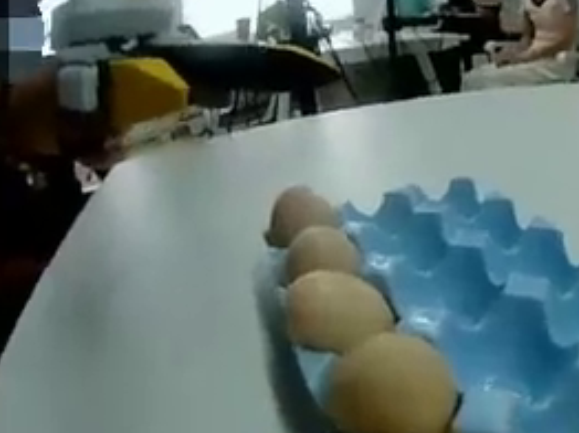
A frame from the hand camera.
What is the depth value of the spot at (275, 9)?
298.3cm
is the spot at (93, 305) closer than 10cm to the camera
no
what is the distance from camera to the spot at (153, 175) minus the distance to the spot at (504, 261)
37.3cm
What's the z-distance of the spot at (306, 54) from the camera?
25.3cm
